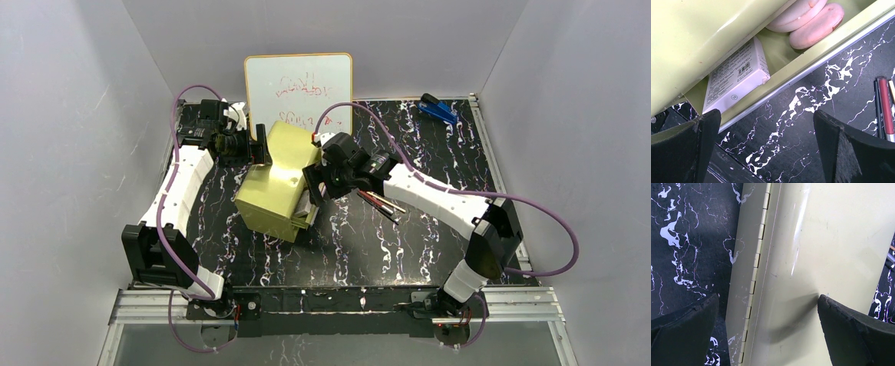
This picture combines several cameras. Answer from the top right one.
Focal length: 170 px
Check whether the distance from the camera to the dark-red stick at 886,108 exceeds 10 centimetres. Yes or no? yes
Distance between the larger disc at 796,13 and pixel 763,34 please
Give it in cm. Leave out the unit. 6.1
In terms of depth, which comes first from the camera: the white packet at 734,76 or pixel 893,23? white packet at 734,76
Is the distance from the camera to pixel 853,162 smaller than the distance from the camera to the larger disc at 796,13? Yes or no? yes
